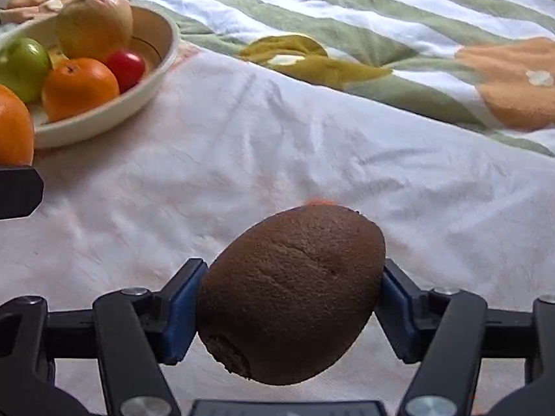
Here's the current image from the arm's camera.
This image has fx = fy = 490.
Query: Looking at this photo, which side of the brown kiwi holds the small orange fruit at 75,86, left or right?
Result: Left
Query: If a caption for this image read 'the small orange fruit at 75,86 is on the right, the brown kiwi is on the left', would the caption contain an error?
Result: Yes
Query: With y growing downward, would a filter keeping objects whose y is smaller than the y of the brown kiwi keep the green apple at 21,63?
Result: Yes
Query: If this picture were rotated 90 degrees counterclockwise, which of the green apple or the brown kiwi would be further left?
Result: The green apple
